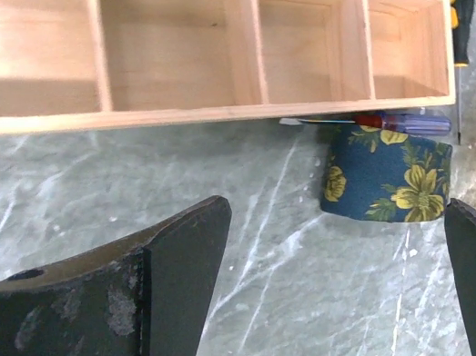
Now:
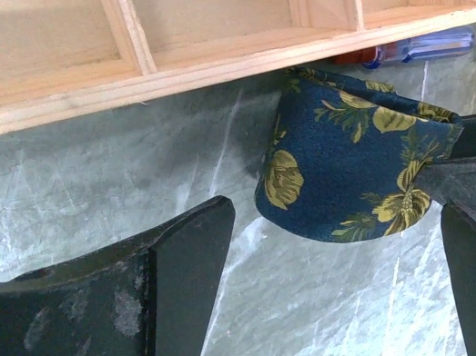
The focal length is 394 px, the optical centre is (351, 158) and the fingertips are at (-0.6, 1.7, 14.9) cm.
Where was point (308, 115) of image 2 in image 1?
[344, 142]
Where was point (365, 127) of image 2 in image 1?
[377, 142]
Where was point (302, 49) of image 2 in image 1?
[340, 104]
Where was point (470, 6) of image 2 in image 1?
[441, 95]
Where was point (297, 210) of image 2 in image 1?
[343, 199]
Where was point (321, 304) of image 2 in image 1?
[337, 320]
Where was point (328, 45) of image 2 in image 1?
[354, 104]
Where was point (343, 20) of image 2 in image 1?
[363, 94]
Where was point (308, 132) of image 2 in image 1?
[345, 151]
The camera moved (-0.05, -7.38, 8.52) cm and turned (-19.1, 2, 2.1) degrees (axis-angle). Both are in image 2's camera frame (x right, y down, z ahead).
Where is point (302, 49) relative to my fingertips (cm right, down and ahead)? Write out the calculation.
Match in image 1: (340, 104)
Lens distortion: small
Corrected for the turn = (340, 104) rotated by (19.1, -2, -2.1) degrees = (319, -41)
Shift in y = -41 - 49 = -90 px
Pixels from centre = -41 - 158 = -199 px
Depth = (focal length * move down - pixels from centre * move ahead) / shift = (394 * (-7.38) - (-199) * 8.52) / (-90) = (-2907.72 - (-1695.48)) / (-90) = -1212.24 / (-90) = 13.5 cm
Right of the camera = (x - centre x) * depth / focal length = (302 - 351) * 13.5 / 394 = -1.7 cm
Down from the camera = (y - centre y) * depth / focal length = (49 - 158) * 13.5 / 394 = -3.7 cm
Offset = (right, down, depth) - fingertips = (-1.7, -3.7, 13.5) - (-0.6, 1.7, 14.9) = (-1.1, -5.4, -1.4) cm
If I closed now, would that point be between the fingertips? no
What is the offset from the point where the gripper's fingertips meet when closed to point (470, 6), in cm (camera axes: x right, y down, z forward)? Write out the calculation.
Match in image 1: (441, 95)
Lens distortion: small
Corrected for the turn = (441, 95) rotated by (19.1, -2, -2.1) degrees = (431, -56)
Shift in y = -56 - 6 = -62 px
Pixels from centre = -56 - 158 = -214 px
Depth = (focal length * move down - pixels from centre * move ahead) / shift = (394 * (-7.38) - (-214) * 8.52) / (-62) = (-2907.72 - (-1823.28)) / (-62) = -1084.44 / (-62) = 17.5 cm
Right of the camera = (x - centre x) * depth / focal length = (470 - 351) * 17.5 / 394 = 5.3 cm
Down from the camera = (y - centre y) * depth / focal length = (6 - 158) * 17.5 / 394 = -6.8 cm
Offset = (right, down, depth) - fingertips = (5.3, -6.8, 17.5) - (-0.6, 1.7, 14.9) = (5.9, -8.5, 2.6) cm
If I closed now, would that point be between the fingertips? no
